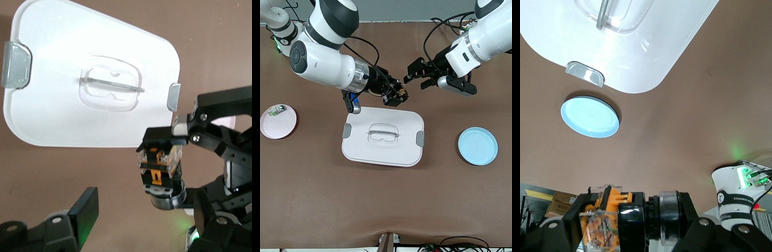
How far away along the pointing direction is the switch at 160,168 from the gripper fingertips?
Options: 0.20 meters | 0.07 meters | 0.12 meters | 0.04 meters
0.04 meters
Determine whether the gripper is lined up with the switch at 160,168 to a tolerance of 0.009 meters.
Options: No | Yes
No
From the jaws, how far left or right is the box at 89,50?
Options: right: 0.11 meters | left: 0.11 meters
left: 0.11 meters
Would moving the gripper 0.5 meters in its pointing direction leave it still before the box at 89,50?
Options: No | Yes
No
